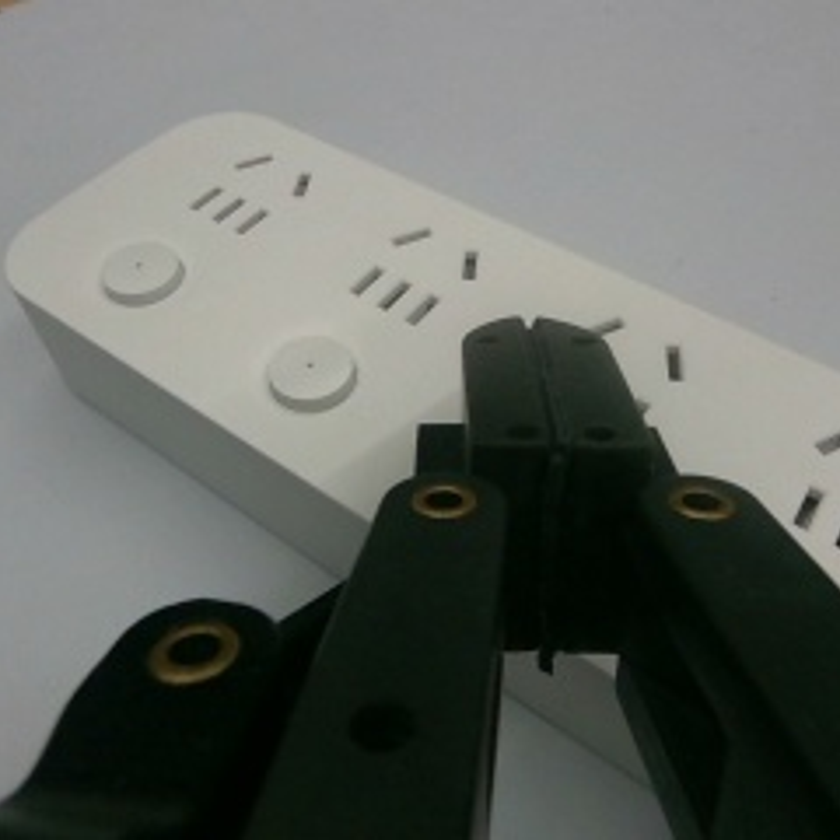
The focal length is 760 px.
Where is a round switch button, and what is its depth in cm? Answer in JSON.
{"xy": [145, 271], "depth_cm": 13.8}
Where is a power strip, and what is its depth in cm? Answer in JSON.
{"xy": [257, 288], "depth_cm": 13.8}
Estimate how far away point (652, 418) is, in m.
0.12
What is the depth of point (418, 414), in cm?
12.2
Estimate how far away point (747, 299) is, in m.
0.18
